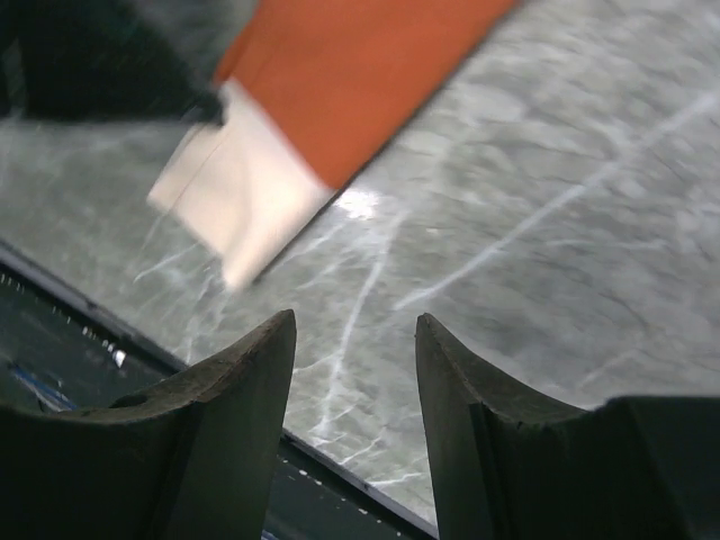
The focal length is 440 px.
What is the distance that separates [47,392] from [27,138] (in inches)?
6.65

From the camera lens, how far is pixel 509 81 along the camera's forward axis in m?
0.179

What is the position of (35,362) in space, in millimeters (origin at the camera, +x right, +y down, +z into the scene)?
(-225, 64, 296)

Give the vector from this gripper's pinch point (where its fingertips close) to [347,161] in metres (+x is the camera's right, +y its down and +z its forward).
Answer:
(-0.004, -0.066, 0.047)

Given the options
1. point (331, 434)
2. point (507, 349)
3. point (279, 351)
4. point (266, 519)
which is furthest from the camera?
point (266, 519)

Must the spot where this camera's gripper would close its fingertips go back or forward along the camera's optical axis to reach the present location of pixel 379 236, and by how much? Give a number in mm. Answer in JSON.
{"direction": "forward", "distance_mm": 62}

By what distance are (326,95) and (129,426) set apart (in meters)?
0.167

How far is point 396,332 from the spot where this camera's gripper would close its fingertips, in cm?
7.8

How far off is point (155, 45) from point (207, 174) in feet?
0.207

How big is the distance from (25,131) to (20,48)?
0.413ft

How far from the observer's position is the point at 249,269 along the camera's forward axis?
22.7 cm

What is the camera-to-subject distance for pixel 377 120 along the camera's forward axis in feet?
0.615

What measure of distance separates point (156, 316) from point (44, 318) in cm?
8.7

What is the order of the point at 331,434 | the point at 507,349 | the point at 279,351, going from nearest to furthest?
1. the point at 279,351
2. the point at 507,349
3. the point at 331,434

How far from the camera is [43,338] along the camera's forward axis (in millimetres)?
287

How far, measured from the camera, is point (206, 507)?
0.072 meters

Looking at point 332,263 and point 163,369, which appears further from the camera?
point 163,369

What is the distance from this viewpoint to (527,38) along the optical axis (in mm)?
173

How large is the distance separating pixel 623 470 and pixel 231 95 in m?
0.211

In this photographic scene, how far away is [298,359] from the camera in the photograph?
24.3 centimetres

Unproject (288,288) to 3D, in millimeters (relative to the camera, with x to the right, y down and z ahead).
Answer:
(-42, 11, 232)

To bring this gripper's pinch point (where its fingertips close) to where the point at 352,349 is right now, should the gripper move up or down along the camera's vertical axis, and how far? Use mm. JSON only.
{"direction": "down", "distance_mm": 25}

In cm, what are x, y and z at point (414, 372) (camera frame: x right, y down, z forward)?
(2.4, 5.4, 22.8)

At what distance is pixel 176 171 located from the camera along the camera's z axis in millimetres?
226

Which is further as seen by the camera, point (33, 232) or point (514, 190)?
point (33, 232)

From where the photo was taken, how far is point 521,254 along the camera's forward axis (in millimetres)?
197

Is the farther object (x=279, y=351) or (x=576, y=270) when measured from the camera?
(x=576, y=270)
